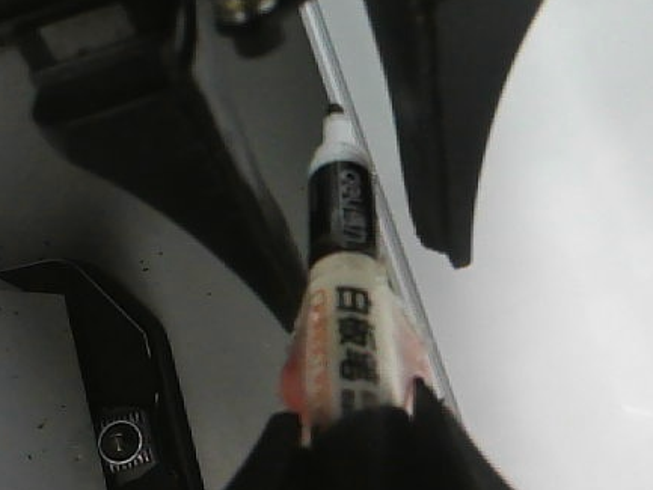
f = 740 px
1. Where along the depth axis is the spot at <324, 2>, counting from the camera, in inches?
19.2 inches.
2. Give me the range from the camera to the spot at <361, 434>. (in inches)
4.0 inches.
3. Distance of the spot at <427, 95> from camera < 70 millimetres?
Nope.
